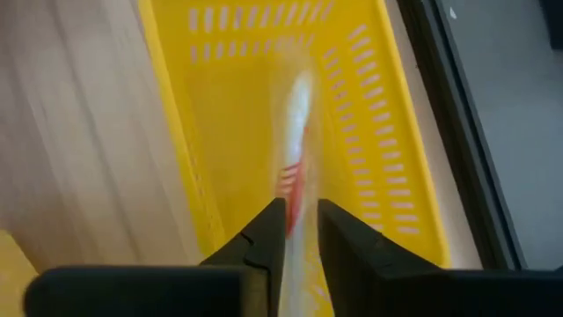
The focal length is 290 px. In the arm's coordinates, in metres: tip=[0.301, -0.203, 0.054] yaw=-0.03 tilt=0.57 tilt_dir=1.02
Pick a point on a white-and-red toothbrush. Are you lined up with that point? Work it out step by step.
White-and-red toothbrush: pixel (295, 158)
Spot straight below the gripper: (290, 207)
Gap right in the image ≈ 0.008 m
Gap up in the image ≈ 0.024 m
Image right, in the arm's axes = (cos(yaw), sin(yaw)) = (cos(-0.03), sin(-0.03)) = (1.000, -0.030)
Image up, in the arm's axes = (-sin(yaw), cos(yaw)) = (0.030, 1.000)
Move = gap right * image right + gap up * image up = 0.008 * (1.000, -0.030) + 0.024 * (0.030, 1.000) = (0.009, 0.024) m
New position = tip + move = (0.301, -0.203) + (0.009, 0.024) = (0.310, -0.179) m
Distance to move = sqrt(0.009^2 + 0.024^2) = 0.026 m
Lined up (within 0.02 m)? 0.026 >= 0.02, so no
